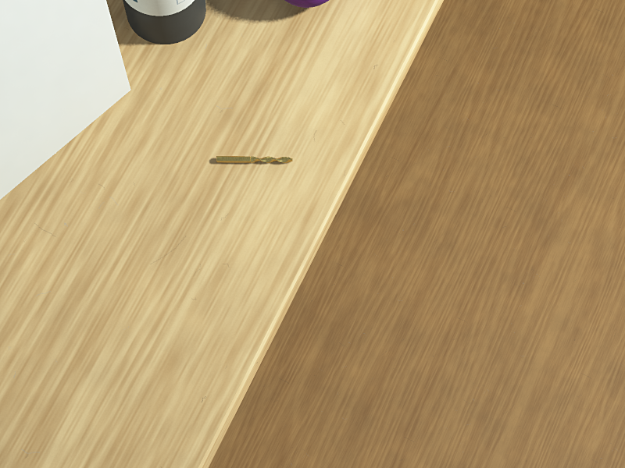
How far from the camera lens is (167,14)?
81.3 cm

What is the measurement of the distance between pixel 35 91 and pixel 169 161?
0.117 metres

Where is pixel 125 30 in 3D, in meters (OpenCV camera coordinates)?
(-0.140, -0.152, 0.855)

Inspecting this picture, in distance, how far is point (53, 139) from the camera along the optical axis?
801 millimetres

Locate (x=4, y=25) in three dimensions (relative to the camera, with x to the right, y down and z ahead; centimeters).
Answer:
(-17.8, -12.1, 66.1)

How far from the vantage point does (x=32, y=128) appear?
76.8 cm

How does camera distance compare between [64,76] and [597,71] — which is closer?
[64,76]

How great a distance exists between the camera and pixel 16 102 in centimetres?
73.0

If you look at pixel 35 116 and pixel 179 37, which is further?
pixel 179 37

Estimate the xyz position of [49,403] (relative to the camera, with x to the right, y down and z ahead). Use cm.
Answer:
(-17.3, 11.2, 75.3)

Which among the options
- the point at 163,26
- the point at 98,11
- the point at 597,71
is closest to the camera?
the point at 98,11

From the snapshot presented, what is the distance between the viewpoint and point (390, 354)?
64.49 inches

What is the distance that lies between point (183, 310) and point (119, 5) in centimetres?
24.7

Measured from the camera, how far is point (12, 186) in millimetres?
804

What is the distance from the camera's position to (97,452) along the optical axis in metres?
0.742

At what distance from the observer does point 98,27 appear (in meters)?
0.741

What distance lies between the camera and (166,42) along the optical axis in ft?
2.783

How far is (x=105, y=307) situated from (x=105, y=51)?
17.4 centimetres

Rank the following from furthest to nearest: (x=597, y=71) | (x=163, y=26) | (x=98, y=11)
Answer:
1. (x=597, y=71)
2. (x=163, y=26)
3. (x=98, y=11)

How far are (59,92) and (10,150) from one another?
51 mm

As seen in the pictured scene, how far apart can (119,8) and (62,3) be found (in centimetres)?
17.4

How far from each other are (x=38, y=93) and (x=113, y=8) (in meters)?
0.145
